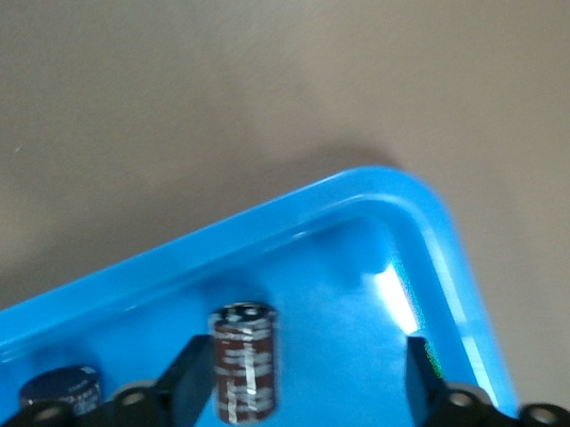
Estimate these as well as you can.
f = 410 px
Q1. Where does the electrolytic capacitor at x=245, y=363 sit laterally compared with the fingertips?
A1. Left: 2.7 centimeters.

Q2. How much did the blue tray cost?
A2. Can't tell from the photo.

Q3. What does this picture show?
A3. It shows a robot gripper's black fingers over a blue tray holding dark cylindrical parts that look like capacitors.

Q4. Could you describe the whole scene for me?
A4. A bright blue plastic tray with a rounded corner sits on a plain greyish-beige surface. Inside it are a dark brown cylinder with pale printing and, at the lower left, another dark round object that is partly hidden. Black gripper fingers with metal screws reach in from the bottom edge.

